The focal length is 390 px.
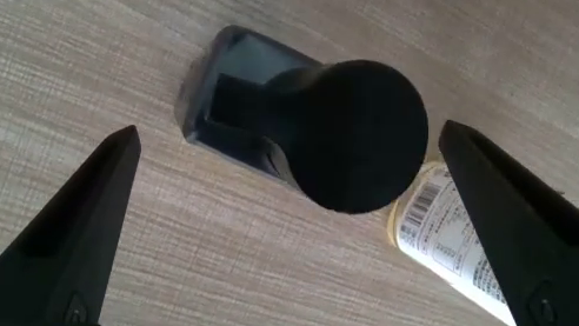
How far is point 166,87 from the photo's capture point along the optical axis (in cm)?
18.6

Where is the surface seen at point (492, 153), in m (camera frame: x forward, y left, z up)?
(0.107, -0.054, 0.003)

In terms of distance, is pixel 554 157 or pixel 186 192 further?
pixel 554 157

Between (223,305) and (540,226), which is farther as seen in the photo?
(223,305)

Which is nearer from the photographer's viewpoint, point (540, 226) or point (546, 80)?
point (540, 226)

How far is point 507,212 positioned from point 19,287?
0.106 m

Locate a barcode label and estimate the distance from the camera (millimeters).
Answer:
[447,240], 195 millimeters

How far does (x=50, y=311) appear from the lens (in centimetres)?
6.4

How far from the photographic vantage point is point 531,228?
8.9cm

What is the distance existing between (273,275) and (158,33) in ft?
0.471

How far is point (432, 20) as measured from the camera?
0.230 meters

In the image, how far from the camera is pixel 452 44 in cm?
23.6

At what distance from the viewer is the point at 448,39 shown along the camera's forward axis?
0.235 metres

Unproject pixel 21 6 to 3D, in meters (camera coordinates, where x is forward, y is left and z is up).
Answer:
(0.160, 0.120, 0.070)

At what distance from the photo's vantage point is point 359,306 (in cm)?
24.1

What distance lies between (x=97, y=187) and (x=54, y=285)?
0.028 m

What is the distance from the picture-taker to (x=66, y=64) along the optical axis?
17.0cm

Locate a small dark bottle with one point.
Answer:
(235, 99)

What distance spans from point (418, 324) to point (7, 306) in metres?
0.248
